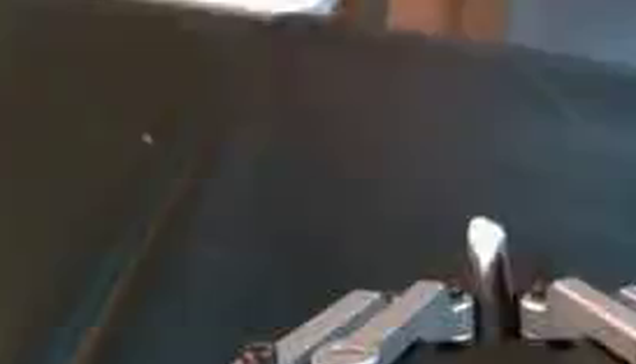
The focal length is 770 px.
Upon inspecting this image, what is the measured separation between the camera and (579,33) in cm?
199.8

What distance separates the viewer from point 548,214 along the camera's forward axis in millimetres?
304

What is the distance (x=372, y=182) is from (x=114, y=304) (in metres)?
0.11

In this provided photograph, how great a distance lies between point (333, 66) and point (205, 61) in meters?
0.06

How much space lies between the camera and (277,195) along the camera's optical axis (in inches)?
12.39

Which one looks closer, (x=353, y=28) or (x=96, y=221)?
(x=96, y=221)

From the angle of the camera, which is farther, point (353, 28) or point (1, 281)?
point (353, 28)

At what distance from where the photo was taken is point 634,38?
6.521 feet

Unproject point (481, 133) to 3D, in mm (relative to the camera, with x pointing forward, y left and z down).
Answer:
(342, -75, -22)

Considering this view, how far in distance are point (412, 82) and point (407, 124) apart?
3.3 centimetres

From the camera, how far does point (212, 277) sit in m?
0.28

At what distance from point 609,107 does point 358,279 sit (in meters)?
0.16

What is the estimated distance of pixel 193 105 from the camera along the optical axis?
0.36 metres

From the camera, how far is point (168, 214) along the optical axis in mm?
308

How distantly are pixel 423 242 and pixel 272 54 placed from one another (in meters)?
0.14

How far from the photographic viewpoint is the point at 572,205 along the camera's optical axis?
1.008 ft

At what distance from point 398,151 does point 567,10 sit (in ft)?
6.41

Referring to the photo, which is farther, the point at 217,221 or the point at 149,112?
the point at 149,112

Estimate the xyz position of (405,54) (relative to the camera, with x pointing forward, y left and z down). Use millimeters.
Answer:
(391, -45, -66)

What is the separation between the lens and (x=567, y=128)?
345 millimetres

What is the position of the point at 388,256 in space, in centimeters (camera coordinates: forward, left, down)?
(29.0, -2.7, 2.7)
